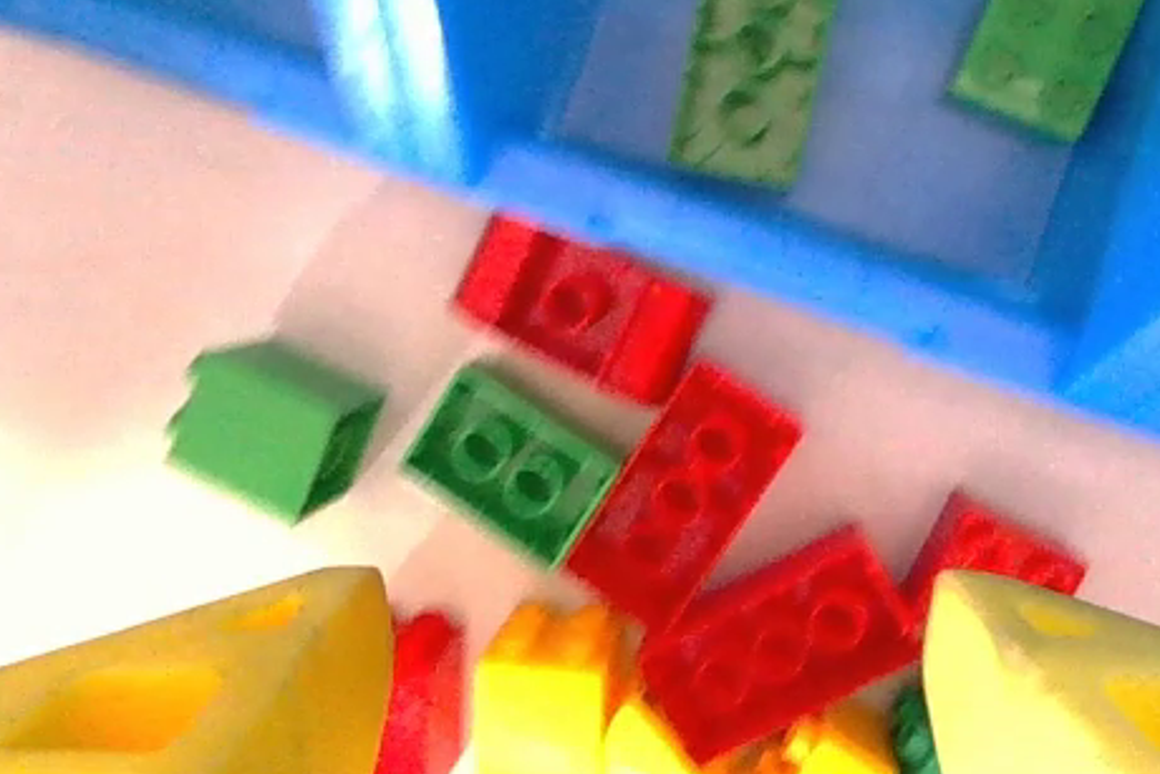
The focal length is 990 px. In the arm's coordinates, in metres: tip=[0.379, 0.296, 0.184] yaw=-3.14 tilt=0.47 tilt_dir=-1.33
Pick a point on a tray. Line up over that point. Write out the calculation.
Tray: at (904, 288)
Going straight down, the gripper lands at: (727, 397)
Offset right in the image ≈ 0.037 m
Offset up in the image ≈ 0.029 m
Image right, in the arm's axes = (cos(yaw), sin(yaw)) = (cos(-3.14), sin(-3.14)) = (-1.000, -0.002)
Image up, in the arm's axes = (-sin(yaw), cos(yaw)) = (0.002, -1.000)
Move = offset right × image right + offset up × image up = 0.037 × (-1.000, -0.002) + 0.029 × (0.002, -1.000) = (-0.037, -0.029) m
Target = tip + move = (0.379, 0.296) + (-0.037, -0.029) = (0.342, 0.267) m
Distance to move = √((-0.037)² + (-0.029)²) = 0.047 m
Lined up before the move (within 0.02 m)? 0.047 ≥ 0.02, so no
